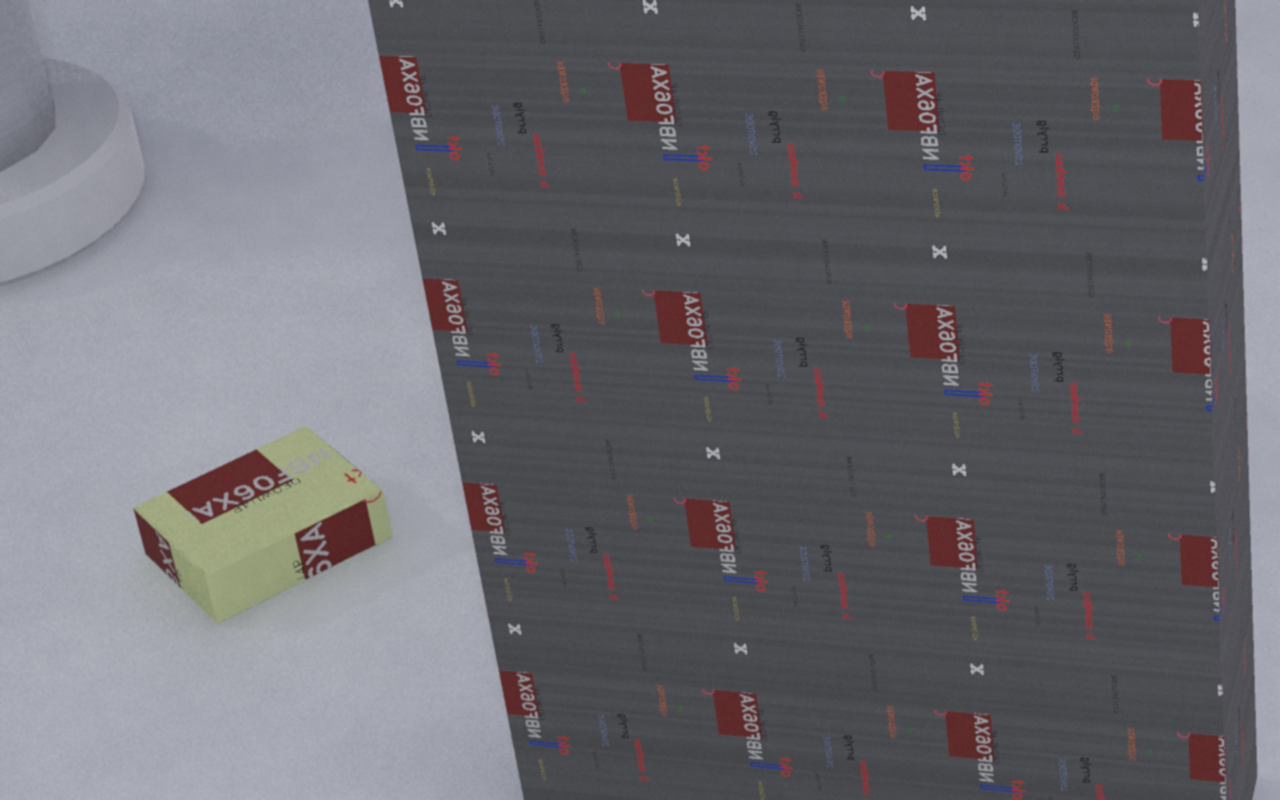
800 mm — is the spot at pixel 1256,595 closer than that to the camera?
a: Yes b: No
b
Give me the depth of the box at 262,523.
a: 1101 mm b: 1849 mm
a
What is the depth value of the spot at pixel 1127,316?
a: 816 mm b: 468 mm
a
Tell me the distance from the viewpoint to the spot at pixel 1256,618.
a: 1892 mm b: 1026 mm
b
